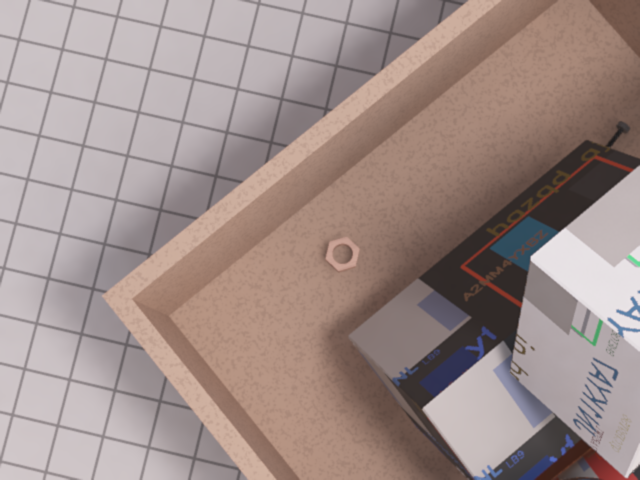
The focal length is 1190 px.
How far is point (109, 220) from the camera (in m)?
0.637
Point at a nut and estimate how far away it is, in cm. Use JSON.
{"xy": [342, 243], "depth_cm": 62.3}
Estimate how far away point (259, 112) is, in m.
0.644
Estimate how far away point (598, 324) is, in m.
0.417
